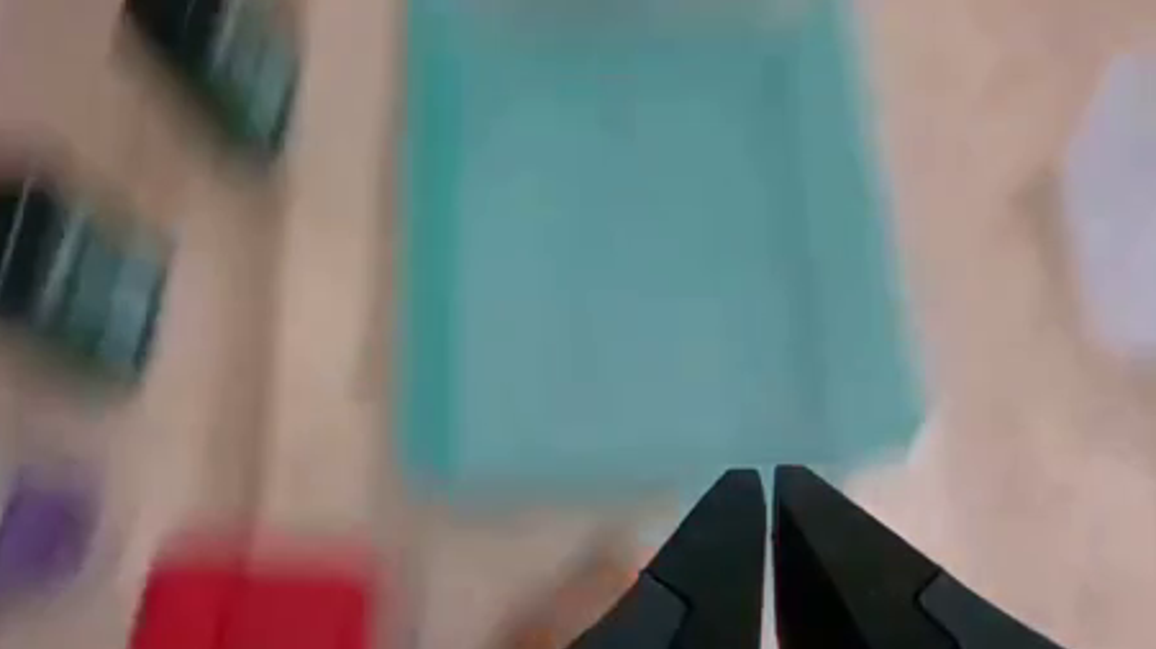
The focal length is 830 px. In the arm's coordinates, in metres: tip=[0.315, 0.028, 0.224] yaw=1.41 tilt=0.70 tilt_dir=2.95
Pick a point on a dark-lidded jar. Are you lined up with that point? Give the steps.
Dark-lidded jar: pixel (55, 265)
Spot straight below the gripper: (695, 595)
Gap right in the image: about -0.218 m
Gap up in the image: about 0.099 m
Image right, in the arm's axes = (cos(yaw), sin(yaw)) = (cos(1.41), sin(1.41)) = (0.160, 0.987)
Image up, in the arm's axes = (-sin(yaw), cos(yaw)) = (-0.987, 0.160)
Move = gap right * image right + gap up * image up = -0.218 * (0.160, 0.987) + 0.099 * (-0.987, 0.160) = (-0.133, -0.199) m
New position = tip + move = (0.315, 0.028) + (-0.133, -0.199) = (0.182, -0.171) m
Distance to move = sqrt((-0.133)^2 + (-0.199)^2) = 0.239 m
Lined up (within 0.02 m)? 0.239 >= 0.02, so no
